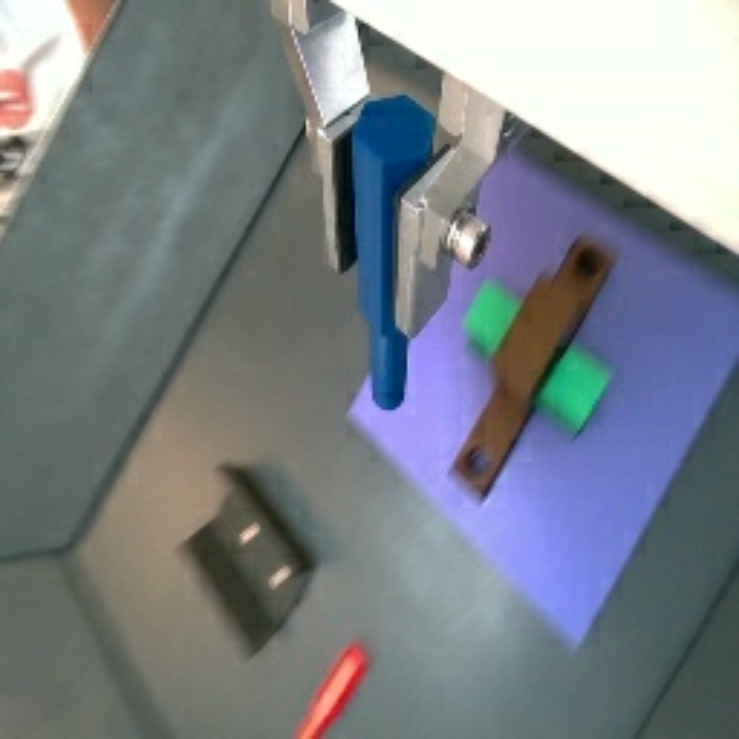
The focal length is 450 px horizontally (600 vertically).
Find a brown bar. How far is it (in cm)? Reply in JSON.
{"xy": [532, 362], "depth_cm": 29.7}
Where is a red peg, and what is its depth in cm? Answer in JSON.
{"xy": [336, 691], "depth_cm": 41.6}
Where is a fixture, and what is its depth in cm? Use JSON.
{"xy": [258, 558], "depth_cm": 47.8}
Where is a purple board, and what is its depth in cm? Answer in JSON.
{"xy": [653, 437], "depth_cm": 33.5}
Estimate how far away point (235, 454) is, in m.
0.52
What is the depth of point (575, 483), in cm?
34.8
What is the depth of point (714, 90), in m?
0.05
